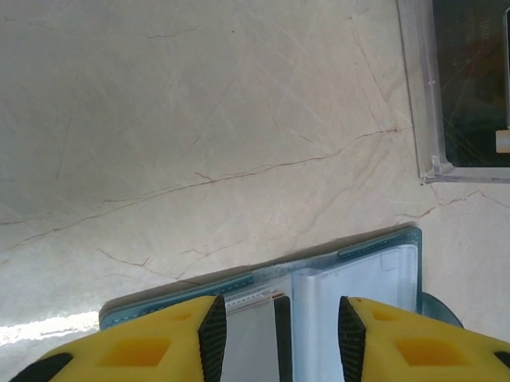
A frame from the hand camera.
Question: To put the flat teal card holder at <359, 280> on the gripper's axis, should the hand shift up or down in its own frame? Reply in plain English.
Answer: To aim directly at the flat teal card holder at <359, 280>, the end effector must shift, in its own frame, down.

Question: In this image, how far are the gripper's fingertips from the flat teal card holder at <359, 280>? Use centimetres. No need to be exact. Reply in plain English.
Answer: The flat teal card holder at <359, 280> lies roughly 9 centimetres from the fingertips.

